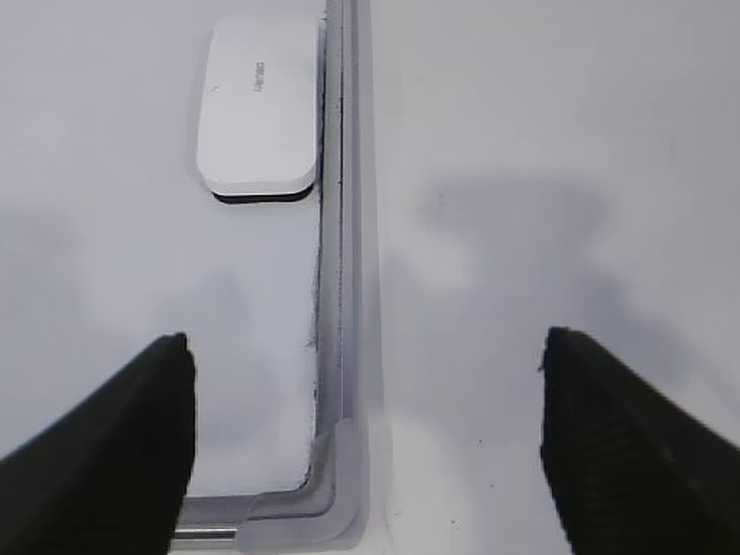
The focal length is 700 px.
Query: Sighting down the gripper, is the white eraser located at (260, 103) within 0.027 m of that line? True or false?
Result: false
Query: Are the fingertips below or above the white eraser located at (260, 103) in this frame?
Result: below
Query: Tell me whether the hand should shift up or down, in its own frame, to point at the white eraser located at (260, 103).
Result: down
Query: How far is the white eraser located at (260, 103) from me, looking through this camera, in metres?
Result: roughly 0.390 m
